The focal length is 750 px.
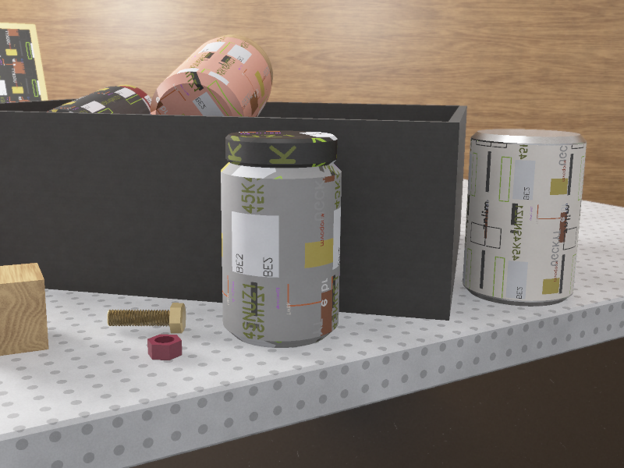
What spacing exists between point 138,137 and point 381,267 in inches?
6.87

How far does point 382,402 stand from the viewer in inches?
73.25

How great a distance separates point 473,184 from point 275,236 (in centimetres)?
16.8

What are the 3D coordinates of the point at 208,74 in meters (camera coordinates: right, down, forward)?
(-0.069, -0.106, 0.499)

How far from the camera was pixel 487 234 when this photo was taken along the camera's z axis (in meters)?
0.488

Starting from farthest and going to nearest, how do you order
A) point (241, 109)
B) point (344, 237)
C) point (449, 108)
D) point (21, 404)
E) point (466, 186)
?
1. point (466, 186)
2. point (449, 108)
3. point (241, 109)
4. point (344, 237)
5. point (21, 404)

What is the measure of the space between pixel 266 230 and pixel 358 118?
333 millimetres

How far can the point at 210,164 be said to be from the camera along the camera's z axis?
0.471m

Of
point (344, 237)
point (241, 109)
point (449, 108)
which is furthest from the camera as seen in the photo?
point (449, 108)

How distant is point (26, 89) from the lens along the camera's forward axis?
104.0 centimetres

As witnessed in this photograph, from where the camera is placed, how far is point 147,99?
0.643m

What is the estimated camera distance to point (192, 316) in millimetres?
461

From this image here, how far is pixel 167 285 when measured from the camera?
494 millimetres

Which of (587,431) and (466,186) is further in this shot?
(587,431)

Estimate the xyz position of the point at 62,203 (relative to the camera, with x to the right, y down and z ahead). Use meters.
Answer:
(-0.166, -0.020, 0.499)

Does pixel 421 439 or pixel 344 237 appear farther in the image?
pixel 421 439

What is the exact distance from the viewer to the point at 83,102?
0.574 meters

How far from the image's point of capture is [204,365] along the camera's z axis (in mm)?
383

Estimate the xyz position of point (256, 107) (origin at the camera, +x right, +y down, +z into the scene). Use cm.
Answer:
(-4.0, -9.2, 54.2)

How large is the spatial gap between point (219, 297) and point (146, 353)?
0.096 meters

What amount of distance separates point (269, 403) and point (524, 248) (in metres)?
0.202

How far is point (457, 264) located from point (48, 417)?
35.8 centimetres

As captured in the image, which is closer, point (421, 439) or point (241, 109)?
point (241, 109)
